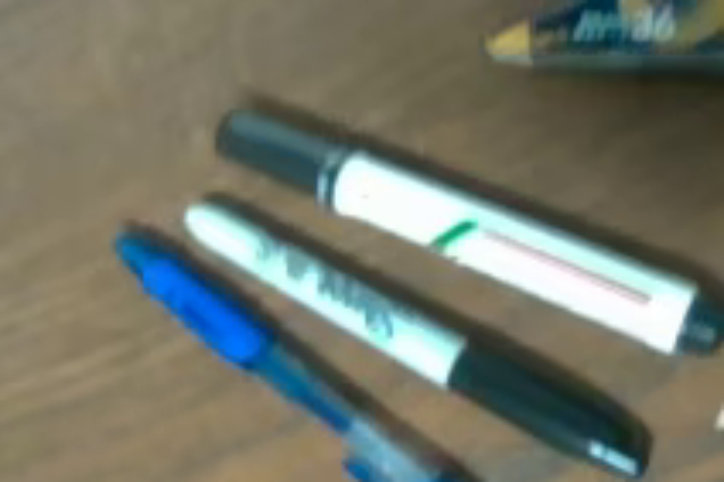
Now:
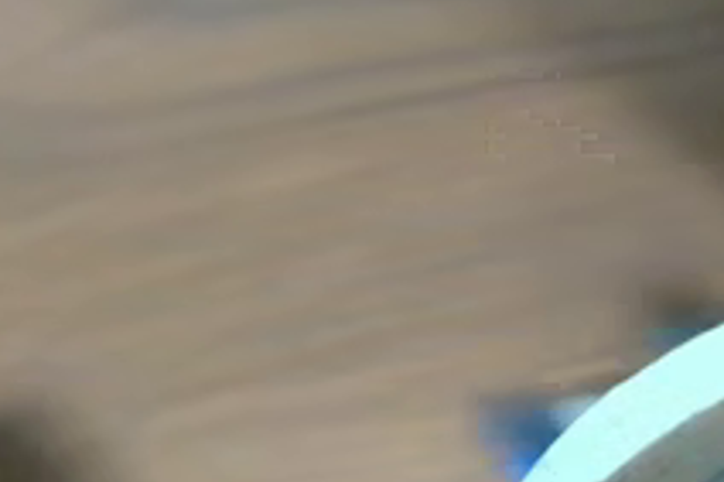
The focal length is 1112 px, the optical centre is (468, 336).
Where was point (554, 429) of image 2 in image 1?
[171, 252]
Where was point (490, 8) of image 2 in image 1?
out of view
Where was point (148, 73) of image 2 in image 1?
out of view
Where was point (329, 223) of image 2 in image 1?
out of view
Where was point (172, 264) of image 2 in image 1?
out of view
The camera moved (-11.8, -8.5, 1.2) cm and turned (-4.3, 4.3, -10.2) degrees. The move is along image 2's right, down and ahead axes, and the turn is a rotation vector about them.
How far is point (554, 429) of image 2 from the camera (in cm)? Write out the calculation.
Same point in image 1: (171, 252)
Lens distortion: small
Corrected for the turn = (171, 252) rotated by (4.3, -4.3, 10.2) degrees = (104, 104)
Parallax in x = 104 - 554 = -450 px
Pixels from centre = 104 - 468 = -364 px
Depth = (focal length * move right - pixels from centre * move ahead) / parallax = (1112 * (-11.8) - (-364) * 1.2) / (-450) = (-13121.6 - (-436.8)) / (-450) = -12684.8 / (-450) = 28.2 cm
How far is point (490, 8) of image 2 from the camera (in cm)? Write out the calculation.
Same point in image 1: out of view, so can't triangulate
Estimated depth: about 29.8 cm
